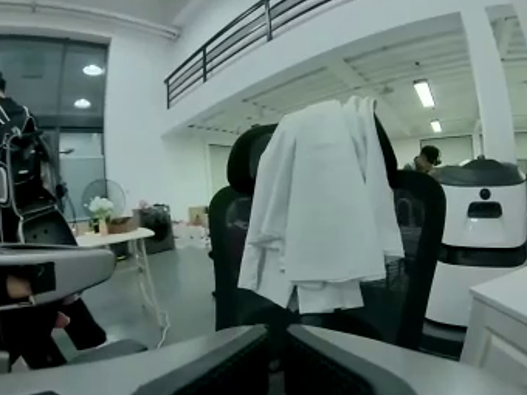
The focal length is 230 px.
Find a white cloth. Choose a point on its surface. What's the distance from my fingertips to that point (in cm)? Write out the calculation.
Where the fingertips would meet: pixel (262, 316), depth ≈ 10.7 cm
White cloth: pixel (321, 228), depth ≈ 38.9 cm
Forward = object depth - fingertip depth = 38.9 - 10.7 = 28.2 cm
Right of the fingertips ≈ 8.4 cm
Down from the fingertips ≈ -1.7 cm
Straight-line distance = √(forward² + right² + down²) = √(28.2² + 8.4² + (-1.7)²) = 29.5 cm
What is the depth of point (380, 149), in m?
0.377
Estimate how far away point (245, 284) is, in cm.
48.6
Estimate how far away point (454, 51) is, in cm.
218.0
